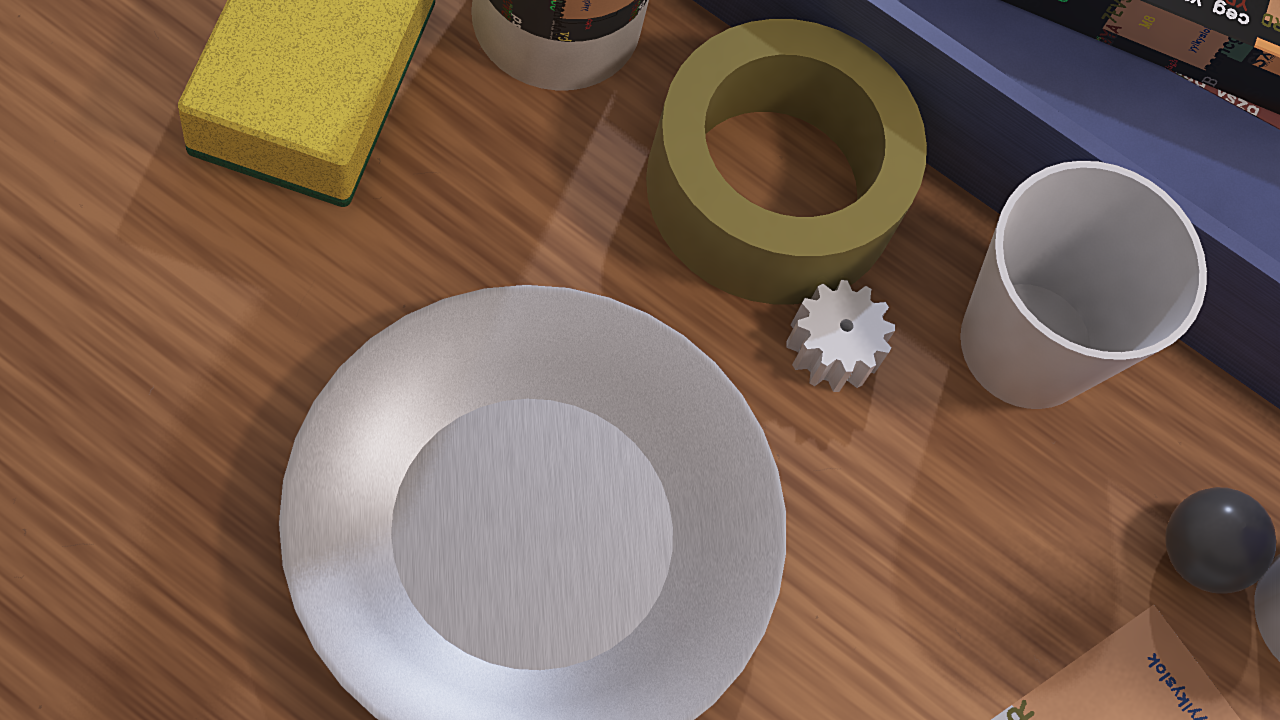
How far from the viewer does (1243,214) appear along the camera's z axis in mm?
824

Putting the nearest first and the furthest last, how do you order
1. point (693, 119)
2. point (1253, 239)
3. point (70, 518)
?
point (70, 518) < point (693, 119) < point (1253, 239)

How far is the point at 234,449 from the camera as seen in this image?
723 millimetres

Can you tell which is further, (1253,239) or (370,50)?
(1253,239)

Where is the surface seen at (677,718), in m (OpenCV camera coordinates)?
(0.014, 0.134, 0.684)

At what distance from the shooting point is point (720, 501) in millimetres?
729

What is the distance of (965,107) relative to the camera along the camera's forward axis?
30.22 inches

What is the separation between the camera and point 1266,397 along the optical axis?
0.792m

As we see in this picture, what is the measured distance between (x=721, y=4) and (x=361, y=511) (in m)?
0.282

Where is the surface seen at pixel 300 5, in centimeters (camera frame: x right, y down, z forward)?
(-14.0, -14.6, 75.6)

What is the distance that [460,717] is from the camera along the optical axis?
26.77 inches

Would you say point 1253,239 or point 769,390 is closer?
point 769,390

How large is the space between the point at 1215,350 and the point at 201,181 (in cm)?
43.6

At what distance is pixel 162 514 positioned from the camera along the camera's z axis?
2.328ft

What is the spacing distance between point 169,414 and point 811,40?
0.306 m

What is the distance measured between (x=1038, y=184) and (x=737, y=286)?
131 millimetres

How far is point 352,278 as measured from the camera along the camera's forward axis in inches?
29.82

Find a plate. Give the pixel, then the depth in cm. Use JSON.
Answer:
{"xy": [532, 515], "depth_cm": 72.5}
